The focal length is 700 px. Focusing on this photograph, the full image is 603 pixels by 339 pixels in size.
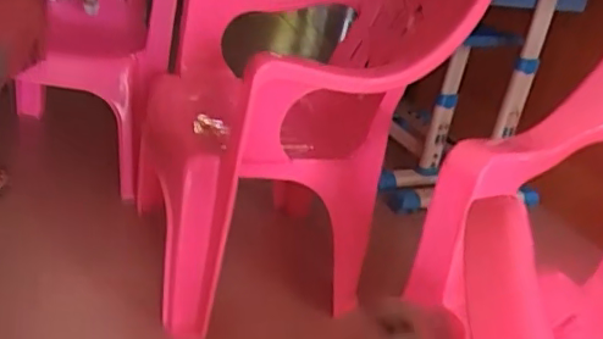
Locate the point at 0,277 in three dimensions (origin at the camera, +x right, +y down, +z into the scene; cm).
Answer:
(-58.0, 20.9, 131.3)

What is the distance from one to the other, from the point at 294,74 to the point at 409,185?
82.7 cm

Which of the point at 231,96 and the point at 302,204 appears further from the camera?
the point at 302,204

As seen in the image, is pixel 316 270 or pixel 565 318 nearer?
pixel 565 318

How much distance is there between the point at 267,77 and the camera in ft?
3.120

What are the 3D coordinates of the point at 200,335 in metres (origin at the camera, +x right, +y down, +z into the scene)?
(-0.164, 0.270, 1.132)

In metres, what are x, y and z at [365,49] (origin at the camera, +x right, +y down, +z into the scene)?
(0.124, -0.235, 1.371)

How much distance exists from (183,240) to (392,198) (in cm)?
63.1

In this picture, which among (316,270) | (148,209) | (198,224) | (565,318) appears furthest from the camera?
(148,209)

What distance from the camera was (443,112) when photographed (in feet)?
5.536

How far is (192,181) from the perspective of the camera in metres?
1.125

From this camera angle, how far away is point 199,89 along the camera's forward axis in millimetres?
1293

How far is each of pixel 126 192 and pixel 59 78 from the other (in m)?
0.285

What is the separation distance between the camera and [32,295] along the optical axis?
4.239 ft

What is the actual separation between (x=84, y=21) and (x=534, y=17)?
3.358 feet

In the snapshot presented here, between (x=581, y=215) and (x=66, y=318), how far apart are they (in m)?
1.264

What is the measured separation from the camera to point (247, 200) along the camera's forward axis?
1.480 metres

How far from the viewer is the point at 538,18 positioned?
155.7cm

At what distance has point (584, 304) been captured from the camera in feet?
3.034

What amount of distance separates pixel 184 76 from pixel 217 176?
315 millimetres

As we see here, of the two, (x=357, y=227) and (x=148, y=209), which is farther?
(x=148, y=209)

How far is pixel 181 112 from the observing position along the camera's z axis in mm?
1293

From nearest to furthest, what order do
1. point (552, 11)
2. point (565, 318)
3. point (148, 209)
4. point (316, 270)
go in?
1. point (565, 318)
2. point (316, 270)
3. point (148, 209)
4. point (552, 11)
